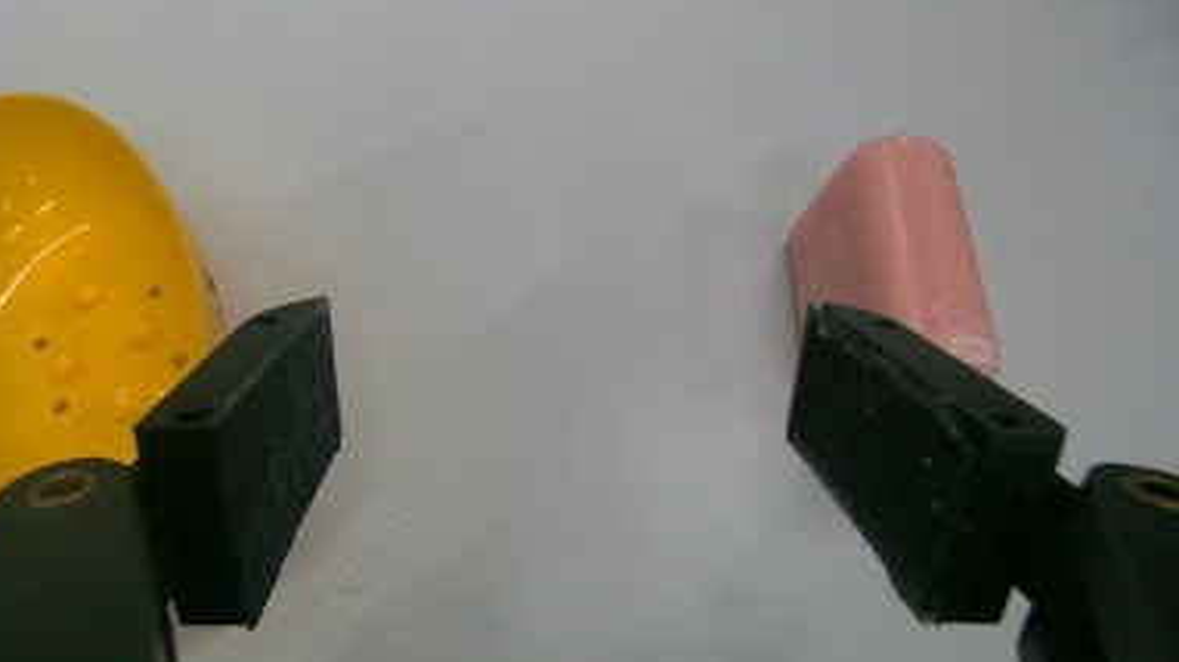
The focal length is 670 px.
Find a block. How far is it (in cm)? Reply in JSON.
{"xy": [898, 242], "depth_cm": 17.7}
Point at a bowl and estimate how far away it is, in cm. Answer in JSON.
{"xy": [20, 298], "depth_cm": 18.1}
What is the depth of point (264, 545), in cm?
8.2
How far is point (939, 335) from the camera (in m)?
0.166
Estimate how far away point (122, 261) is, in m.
0.190
